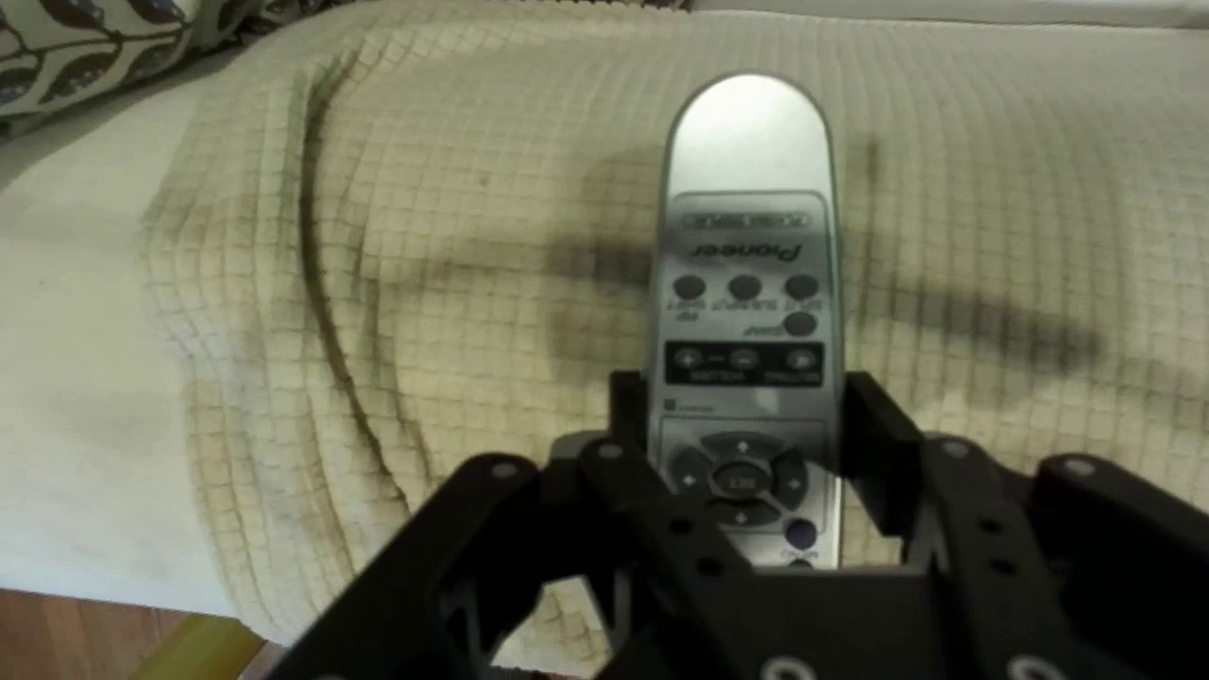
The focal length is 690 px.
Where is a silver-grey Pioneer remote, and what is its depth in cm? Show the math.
Location: (744, 366)
Edges: (650, 318), (842, 320)
Size in the image = √((842 − 650)² + (320 − 318)²) = 192 px
Physical size ≈ 4.2 cm
Distance = focal length × physical size / size in the image = 690 × 4.2 / 192 = 15.1 cm
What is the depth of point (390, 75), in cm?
21.3
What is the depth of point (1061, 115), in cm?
20.1
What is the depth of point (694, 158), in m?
0.151
